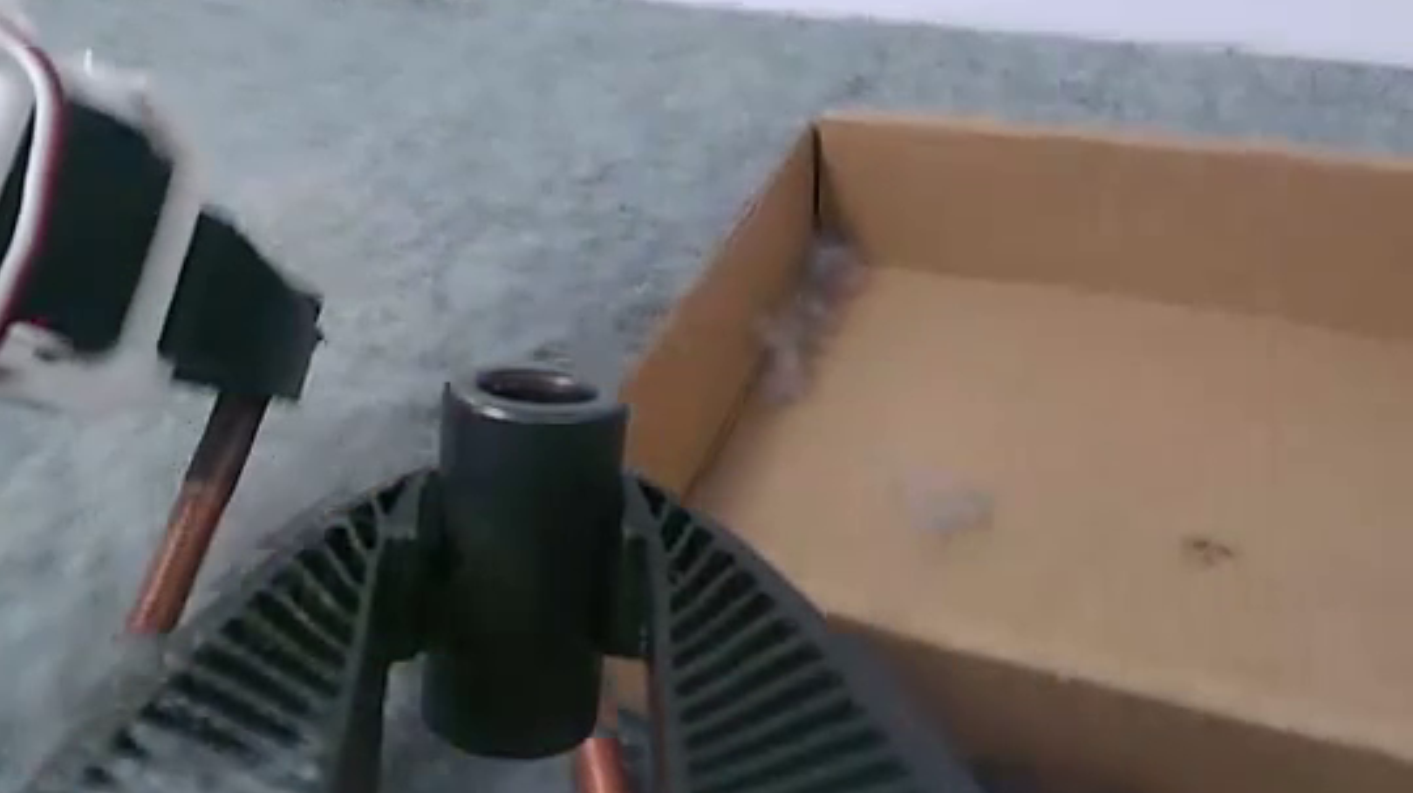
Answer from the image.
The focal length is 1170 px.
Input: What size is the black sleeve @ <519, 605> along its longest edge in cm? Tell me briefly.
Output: Approximately 4 cm.
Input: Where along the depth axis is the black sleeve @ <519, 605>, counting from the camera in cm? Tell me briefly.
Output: Roughly 11 cm.
